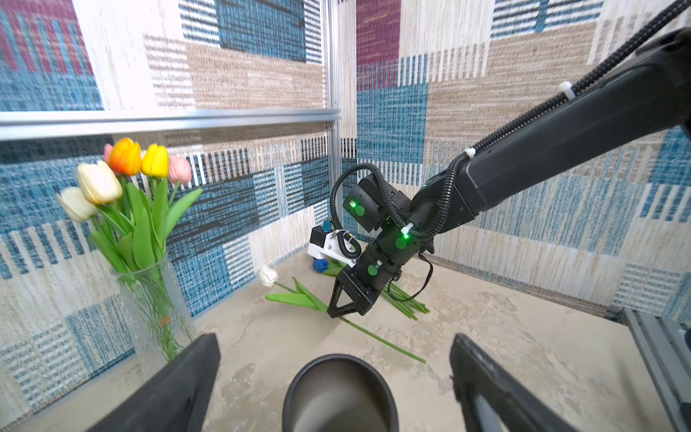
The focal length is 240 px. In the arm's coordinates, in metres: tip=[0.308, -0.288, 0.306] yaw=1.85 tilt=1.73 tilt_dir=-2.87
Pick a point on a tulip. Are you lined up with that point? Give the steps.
Tulip: pixel (102, 189)
Where the gripper would land, going straight down: below the picture
Gap right in the picture: about -0.253 m
Gap up in the picture: about 0.194 m
Picture right, in the arm's axes = (cos(yaw), sin(yaw)) = (cos(1.85), sin(1.85)) = (-0.276, 0.961)
Picture up, in the arm's axes = (-sin(yaw), cos(yaw)) = (-0.961, -0.276)
Move = gap right * picture right + gap up * picture up = -0.253 * (-0.276, 0.961) + 0.194 * (-0.961, -0.276) = (-0.117, -0.297) m
Target = tip + move = (0.308, -0.288) + (-0.117, -0.297) = (0.191, -0.585) m
Length of the move = sqrt((-0.117)^2 + (-0.297)^2) = 0.319 m
Lined up (within 0.02 m)? 0.319 >= 0.02, so no
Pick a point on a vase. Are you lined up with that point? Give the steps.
Vase: pixel (157, 312)
Where the gripper would land, going straight down: below the picture
Gap right in the picture: about -0.255 m
Gap up in the picture: about 0.219 m
Picture right, in the arm's axes = (cos(yaw), sin(yaw)) = (cos(1.85), sin(1.85)) = (-0.276, 0.961)
Picture up, in the arm's axes = (-sin(yaw), cos(yaw)) = (-0.961, -0.276)
Move = gap right * picture right + gap up * picture up = -0.255 * (-0.276, 0.961) + 0.219 * (-0.961, -0.276) = (-0.140, -0.305) m
Target = tip + move = (0.308, -0.288) + (-0.140, -0.305) = (0.168, -0.593) m
Length of the move = sqrt((-0.140)^2 + (-0.305)^2) = 0.336 m
Lined up (within 0.02 m)? 0.336 >= 0.02, so no
